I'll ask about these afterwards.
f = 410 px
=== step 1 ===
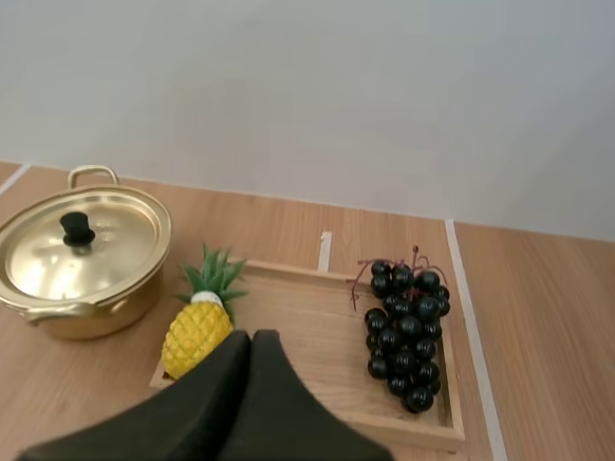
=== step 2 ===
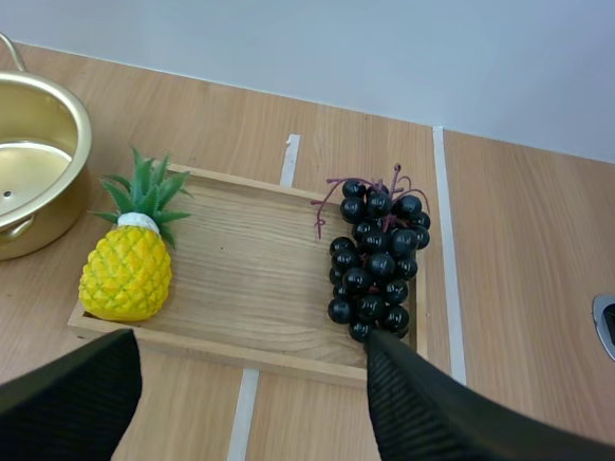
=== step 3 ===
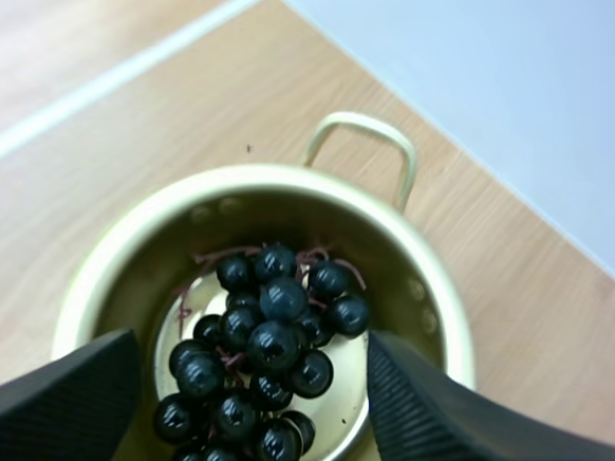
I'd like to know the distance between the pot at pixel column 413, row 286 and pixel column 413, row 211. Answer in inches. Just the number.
3.9

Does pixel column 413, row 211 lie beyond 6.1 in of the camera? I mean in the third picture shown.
Yep

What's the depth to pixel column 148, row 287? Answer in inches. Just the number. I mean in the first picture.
15.3

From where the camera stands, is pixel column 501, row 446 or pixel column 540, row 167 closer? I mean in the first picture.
pixel column 501, row 446

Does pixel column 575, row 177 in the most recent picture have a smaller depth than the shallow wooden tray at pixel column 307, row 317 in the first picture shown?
Yep

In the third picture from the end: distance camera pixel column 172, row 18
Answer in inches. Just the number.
17.1

